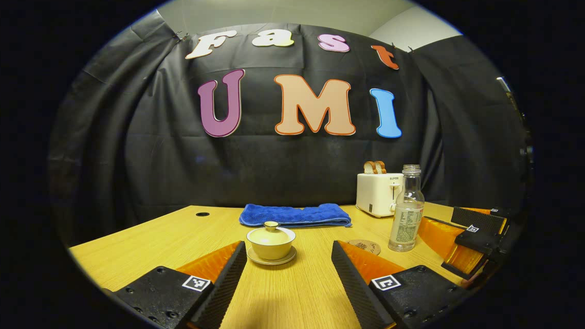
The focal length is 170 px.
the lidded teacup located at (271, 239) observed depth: 23.6 centimeters
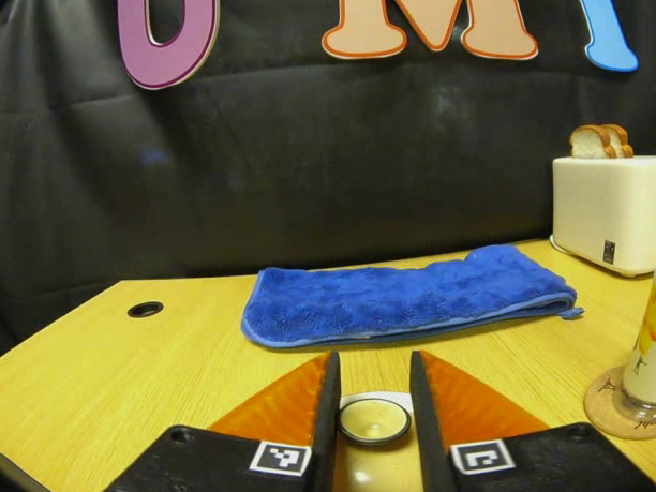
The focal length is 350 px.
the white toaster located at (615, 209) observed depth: 29.3 centimeters
